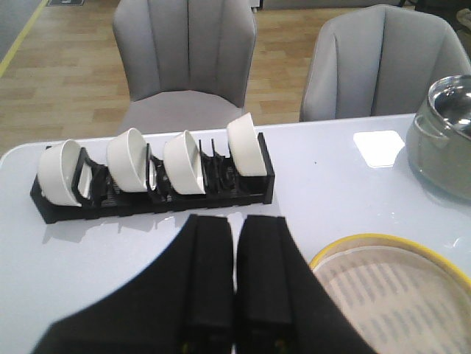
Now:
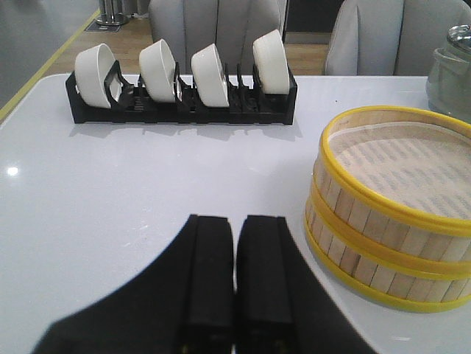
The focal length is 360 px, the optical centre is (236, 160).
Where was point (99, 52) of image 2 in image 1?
[63, 150]
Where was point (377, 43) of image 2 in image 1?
[356, 71]
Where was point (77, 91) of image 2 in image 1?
[42, 195]
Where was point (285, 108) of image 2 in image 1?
[264, 189]
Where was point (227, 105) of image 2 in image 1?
[203, 191]
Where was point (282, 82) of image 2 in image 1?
[258, 166]
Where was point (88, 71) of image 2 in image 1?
[53, 179]
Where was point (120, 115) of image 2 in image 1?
[92, 212]
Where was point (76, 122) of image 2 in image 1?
[47, 222]
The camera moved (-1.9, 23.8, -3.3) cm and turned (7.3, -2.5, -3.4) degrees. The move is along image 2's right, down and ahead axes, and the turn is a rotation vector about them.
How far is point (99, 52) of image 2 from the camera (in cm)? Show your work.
In image 1: (63, 150)
Lens distortion: small
Without the rotation = (63, 150) rotated by (-7.3, 2.5, 3.4) degrees = (81, 186)
Parallax in y = 186 - 52 = 134 px
Pixels from centre = 186 - 160 = 26 px
Depth = (focal length * move down - pixels from centre * move ahead) / parallax = (360 * 23.8 - 26 * (-3.3)) / 134 = (8568 - (-85.8)) / 134 = 8653.8 / 134 = 64.6 cm
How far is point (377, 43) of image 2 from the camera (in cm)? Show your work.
In image 1: (356, 71)
Lens distortion: small
Without the rotation = (356, 71) rotated by (-7.3, 2.5, 3.4) degrees = (375, 125)
Parallax in y = 125 - 43 = 82 px
Pixels from centre = 125 - 160 = -35 px
Depth = (focal length * move down - pixels from centre * move ahead) / parallax = (360 * 23.8 - (-35) * (-3.3)) / 82 = (8568 - 115.5) / 82 = 8452.5 / 82 = 103.1 cm
